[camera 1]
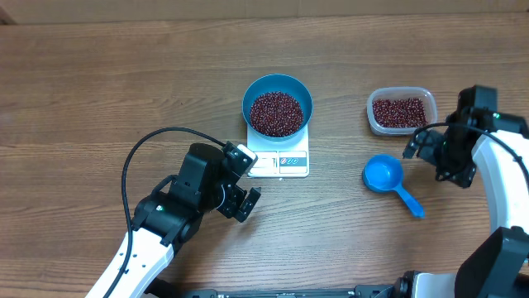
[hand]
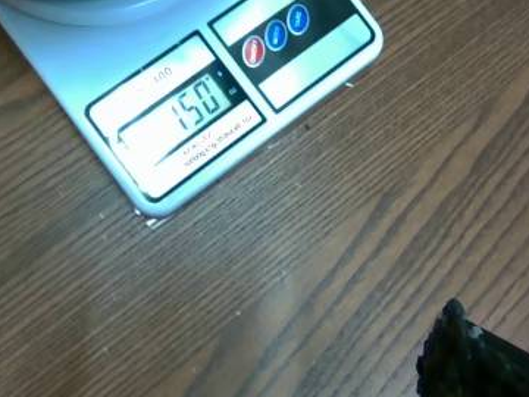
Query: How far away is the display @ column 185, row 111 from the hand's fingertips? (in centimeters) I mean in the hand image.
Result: approximately 14 cm
